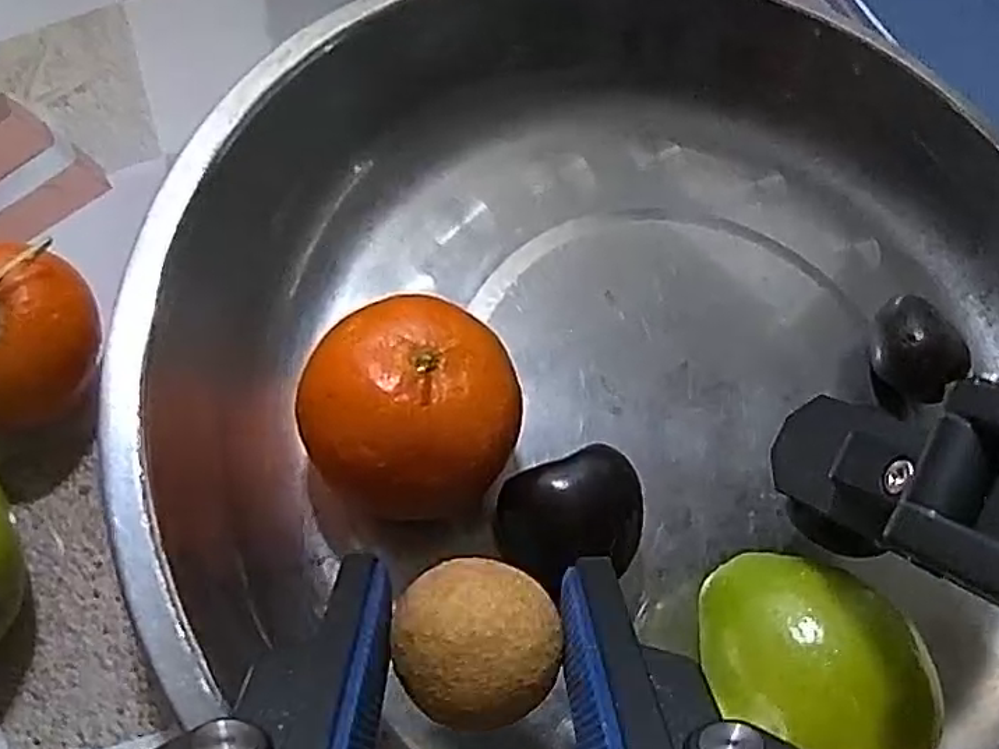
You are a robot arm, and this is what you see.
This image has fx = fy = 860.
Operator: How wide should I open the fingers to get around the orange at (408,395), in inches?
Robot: 1.5 in
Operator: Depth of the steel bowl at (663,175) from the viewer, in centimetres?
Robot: 20.9 cm
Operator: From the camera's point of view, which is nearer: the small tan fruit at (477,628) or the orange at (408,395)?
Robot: the small tan fruit
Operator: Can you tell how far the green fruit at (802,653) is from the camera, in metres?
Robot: 0.128 m
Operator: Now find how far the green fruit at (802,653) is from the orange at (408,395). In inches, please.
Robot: 3.1 in
